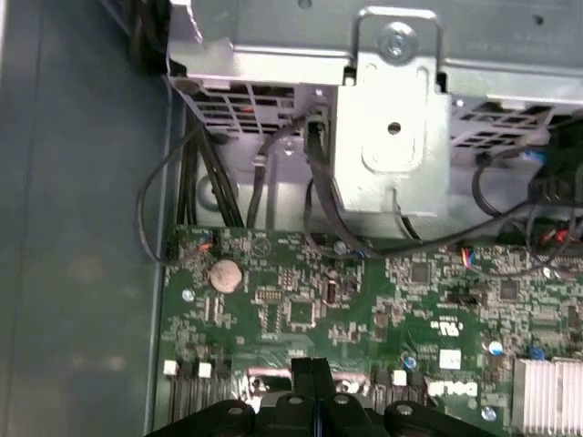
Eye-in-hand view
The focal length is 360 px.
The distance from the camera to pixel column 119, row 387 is 18.3 cm.
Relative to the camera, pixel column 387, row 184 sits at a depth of 15.0 cm.
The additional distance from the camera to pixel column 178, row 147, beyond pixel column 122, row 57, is 4.6 cm.
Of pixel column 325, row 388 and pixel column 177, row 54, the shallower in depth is pixel column 325, row 388.
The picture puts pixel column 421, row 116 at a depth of 15.1 cm.
